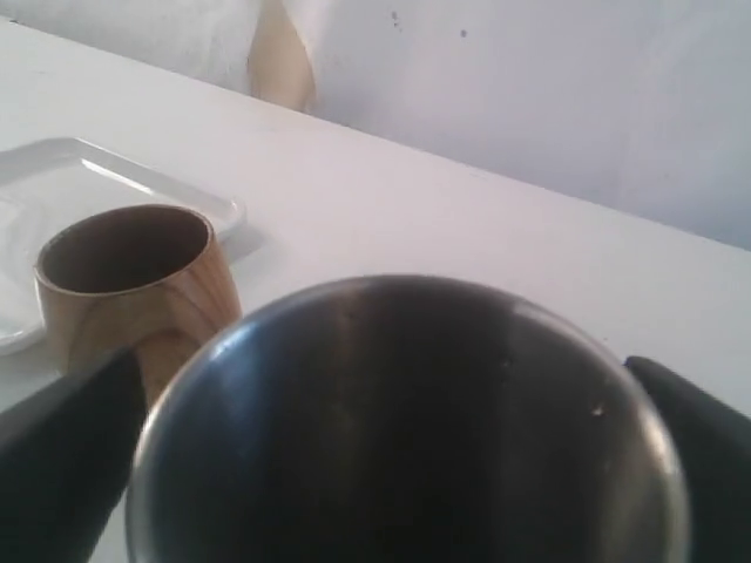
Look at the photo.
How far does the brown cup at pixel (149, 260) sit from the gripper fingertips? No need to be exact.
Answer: 7 in
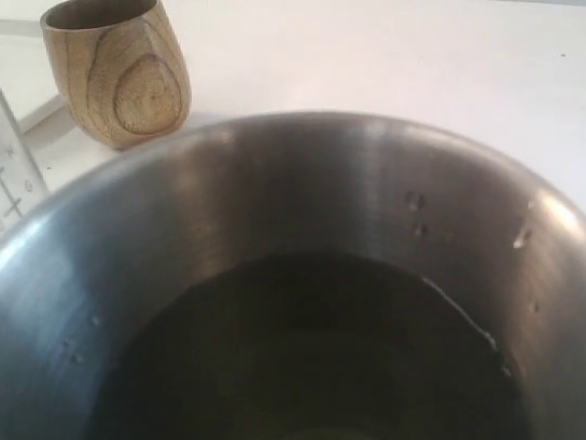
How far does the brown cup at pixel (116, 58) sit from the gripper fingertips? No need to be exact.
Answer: 10 in
